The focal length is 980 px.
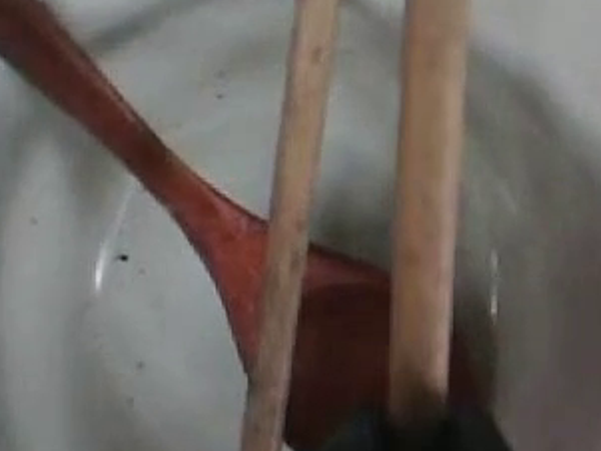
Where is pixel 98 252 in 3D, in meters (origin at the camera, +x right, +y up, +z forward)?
(-0.040, -0.005, 0.200)

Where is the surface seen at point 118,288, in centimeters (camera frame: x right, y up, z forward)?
(-3.7, -1.3, 20.4)

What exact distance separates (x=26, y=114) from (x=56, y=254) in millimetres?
38

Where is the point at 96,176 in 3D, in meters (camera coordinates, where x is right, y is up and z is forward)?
(-0.038, 0.009, 0.191)

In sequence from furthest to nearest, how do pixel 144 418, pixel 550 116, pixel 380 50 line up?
pixel 144 418
pixel 380 50
pixel 550 116

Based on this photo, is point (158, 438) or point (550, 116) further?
point (158, 438)

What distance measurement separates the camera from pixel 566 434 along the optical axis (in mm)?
172

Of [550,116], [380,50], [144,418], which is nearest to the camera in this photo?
[550,116]

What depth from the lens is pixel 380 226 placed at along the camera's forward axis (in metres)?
0.195

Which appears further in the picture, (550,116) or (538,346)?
(538,346)

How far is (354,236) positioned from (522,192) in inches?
1.36

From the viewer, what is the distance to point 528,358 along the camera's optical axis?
186 millimetres

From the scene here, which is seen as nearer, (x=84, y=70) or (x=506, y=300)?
(x=84, y=70)

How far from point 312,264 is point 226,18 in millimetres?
45

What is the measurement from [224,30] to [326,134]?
0.035 meters

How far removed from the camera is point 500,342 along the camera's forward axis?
19.1cm

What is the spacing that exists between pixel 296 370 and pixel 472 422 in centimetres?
7.0

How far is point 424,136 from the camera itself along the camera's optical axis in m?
0.114

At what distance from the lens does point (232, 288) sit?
168 millimetres

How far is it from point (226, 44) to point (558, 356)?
8.2cm

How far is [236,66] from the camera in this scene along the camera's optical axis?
0.184 metres

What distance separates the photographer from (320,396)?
178 mm

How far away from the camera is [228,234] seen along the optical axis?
16.4cm
